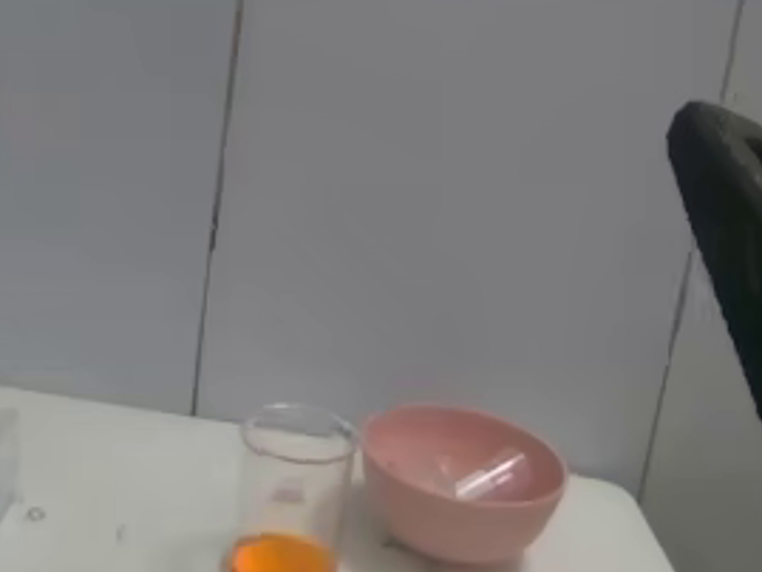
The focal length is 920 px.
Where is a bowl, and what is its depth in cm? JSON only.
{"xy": [426, 443], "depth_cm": 73.0}
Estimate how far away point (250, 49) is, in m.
0.767
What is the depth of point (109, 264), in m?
0.817
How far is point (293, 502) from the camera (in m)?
0.582
